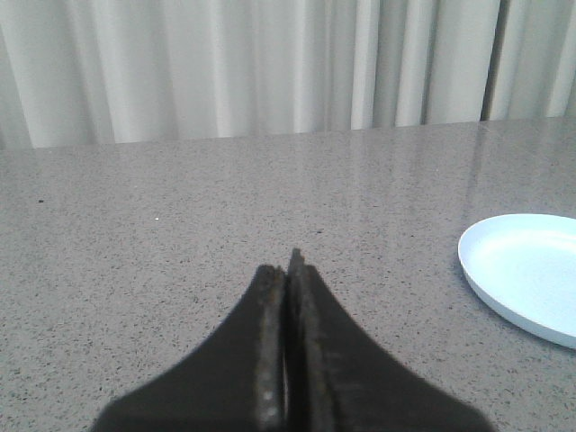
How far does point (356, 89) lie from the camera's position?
30.00 inches

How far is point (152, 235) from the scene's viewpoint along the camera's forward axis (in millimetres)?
480

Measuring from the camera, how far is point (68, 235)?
0.48 meters

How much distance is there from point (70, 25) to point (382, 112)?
0.53 metres

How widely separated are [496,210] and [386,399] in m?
0.50

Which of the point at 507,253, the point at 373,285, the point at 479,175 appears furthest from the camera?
the point at 479,175

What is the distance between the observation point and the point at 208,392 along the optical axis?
0.06 m

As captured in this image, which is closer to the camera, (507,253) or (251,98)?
(507,253)

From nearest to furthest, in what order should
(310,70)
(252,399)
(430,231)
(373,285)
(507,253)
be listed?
(252,399)
(373,285)
(507,253)
(430,231)
(310,70)

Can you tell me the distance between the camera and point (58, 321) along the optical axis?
362 millimetres

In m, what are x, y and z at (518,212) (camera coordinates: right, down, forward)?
(0.260, 0.019, 0.504)

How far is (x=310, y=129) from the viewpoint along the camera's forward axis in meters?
0.78

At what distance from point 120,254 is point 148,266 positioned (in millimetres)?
43

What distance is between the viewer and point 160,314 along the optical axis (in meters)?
0.37

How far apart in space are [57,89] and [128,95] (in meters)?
0.11

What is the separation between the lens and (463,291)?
0.38 metres

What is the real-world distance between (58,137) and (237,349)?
769 millimetres

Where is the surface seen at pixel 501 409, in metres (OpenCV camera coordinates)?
(0.135, 0.135, 0.281)

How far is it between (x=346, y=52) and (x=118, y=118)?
393 millimetres

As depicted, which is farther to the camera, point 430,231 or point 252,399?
point 430,231

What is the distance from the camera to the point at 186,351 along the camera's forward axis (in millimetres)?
329

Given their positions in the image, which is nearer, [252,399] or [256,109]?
[252,399]

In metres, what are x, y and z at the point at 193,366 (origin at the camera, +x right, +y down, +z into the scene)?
(-0.015, 0.027, 0.070)
